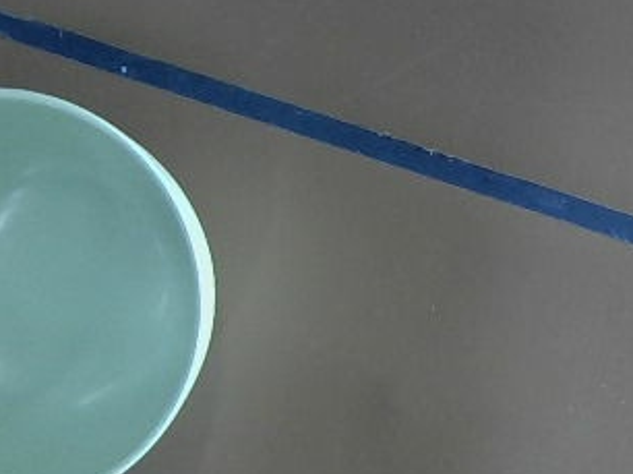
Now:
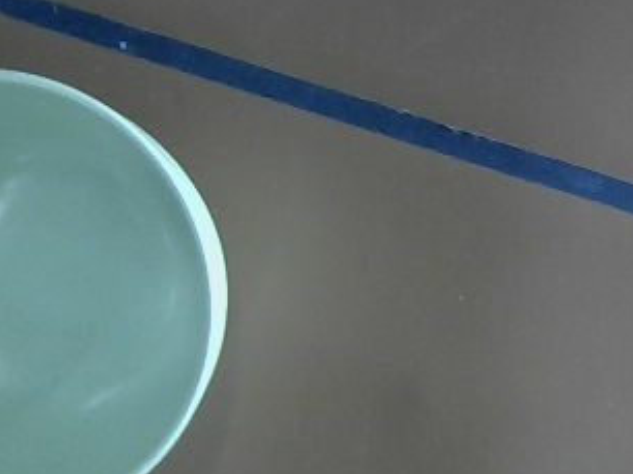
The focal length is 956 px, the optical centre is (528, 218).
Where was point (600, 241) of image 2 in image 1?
[564, 256]
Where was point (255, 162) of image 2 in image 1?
[244, 178]
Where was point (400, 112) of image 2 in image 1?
[380, 134]
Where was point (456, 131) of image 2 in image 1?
[432, 153]
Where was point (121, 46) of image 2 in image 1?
[121, 70]
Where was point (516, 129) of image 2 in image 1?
[487, 151]
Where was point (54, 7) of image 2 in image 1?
[60, 32]
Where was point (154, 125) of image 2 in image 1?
[150, 142]
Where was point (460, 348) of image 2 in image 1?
[432, 355]
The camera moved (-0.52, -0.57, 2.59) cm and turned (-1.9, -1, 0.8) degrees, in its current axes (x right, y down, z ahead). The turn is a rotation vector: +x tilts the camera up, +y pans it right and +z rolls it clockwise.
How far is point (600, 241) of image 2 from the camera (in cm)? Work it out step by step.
In image 1: (564, 256)
Lens distortion: small
Without the rotation = (564, 256) rotated by (1.9, 1, -0.8) degrees = (581, 224)
Shift in x = 581 − 600 = -19 px
Pixels from centre = 581 − 528 = 53 px
Depth = (focal length × move right − pixels from centre × move ahead) ÷ shift = (956 × (-0.52) − 53 × 2.59) ÷ (-19) = (-497.12 − 137.27) ÷ (-19) = -634.39 ÷ (-19) = 33.4 cm
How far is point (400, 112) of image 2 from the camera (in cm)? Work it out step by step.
In image 1: (380, 134)
Lens distortion: small
Without the rotation = (380, 134) rotated by (1.9, 1, -0.8) degrees = (395, 104)
Shift in y = 104 − 112 = -8 px, too small to triangulate
Depth ≈ 32.9 cm
